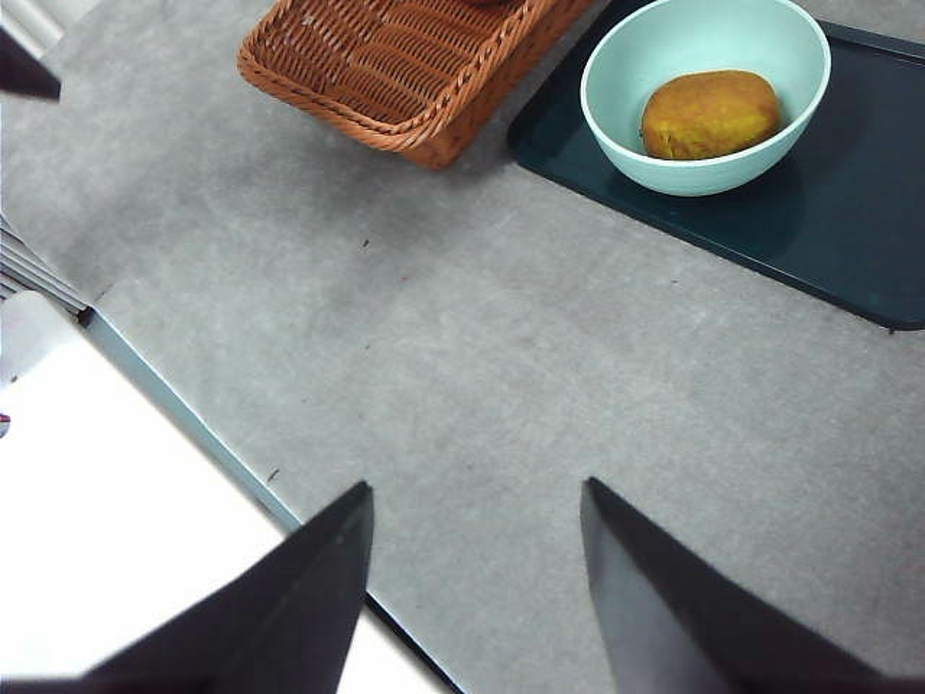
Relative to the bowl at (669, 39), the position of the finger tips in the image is lower.
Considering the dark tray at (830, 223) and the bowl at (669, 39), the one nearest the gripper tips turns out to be the dark tray.
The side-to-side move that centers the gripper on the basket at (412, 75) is 4.5 cm to the left.
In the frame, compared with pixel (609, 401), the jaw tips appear lower.
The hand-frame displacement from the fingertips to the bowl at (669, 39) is 11.2 cm to the right, 9.9 cm up and 30.8 cm forward.
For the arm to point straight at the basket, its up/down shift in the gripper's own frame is 8.3 cm up.
